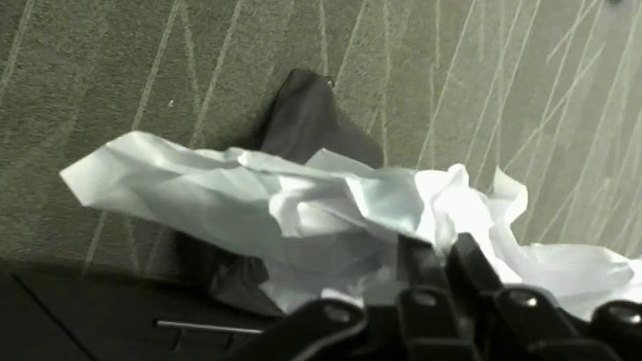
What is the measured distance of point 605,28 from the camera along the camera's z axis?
6.514 ft

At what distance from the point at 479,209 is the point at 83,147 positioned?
827mm

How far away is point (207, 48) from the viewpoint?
100.4cm

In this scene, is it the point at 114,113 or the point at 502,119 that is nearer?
the point at 114,113

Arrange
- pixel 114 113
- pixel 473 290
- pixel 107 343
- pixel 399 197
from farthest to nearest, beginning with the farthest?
pixel 114 113 > pixel 107 343 > pixel 399 197 > pixel 473 290

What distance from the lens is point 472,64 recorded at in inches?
60.29

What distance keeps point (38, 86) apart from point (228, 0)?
334mm

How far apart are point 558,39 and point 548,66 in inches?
3.38

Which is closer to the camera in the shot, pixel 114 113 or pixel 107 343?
pixel 107 343

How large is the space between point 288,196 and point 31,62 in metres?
0.766

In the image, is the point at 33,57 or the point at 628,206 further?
the point at 628,206

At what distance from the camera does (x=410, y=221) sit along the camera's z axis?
16.3cm

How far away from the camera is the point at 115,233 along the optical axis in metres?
0.961

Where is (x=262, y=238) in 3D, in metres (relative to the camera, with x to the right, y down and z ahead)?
(-0.017, 0.017, 0.182)

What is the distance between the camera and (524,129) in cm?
178.4

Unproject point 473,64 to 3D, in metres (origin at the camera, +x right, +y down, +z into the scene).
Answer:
(0.382, -0.290, 1.537)

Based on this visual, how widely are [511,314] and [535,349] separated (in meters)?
0.018

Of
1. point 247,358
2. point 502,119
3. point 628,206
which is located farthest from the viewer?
point 628,206

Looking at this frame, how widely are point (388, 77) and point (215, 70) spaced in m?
0.439

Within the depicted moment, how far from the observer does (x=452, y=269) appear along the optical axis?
0.158 m

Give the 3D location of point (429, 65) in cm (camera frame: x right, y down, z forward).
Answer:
(24.9, -26.4, 141.6)

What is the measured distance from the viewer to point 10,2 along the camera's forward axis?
794 millimetres

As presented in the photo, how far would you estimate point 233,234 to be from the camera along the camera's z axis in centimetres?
18.4
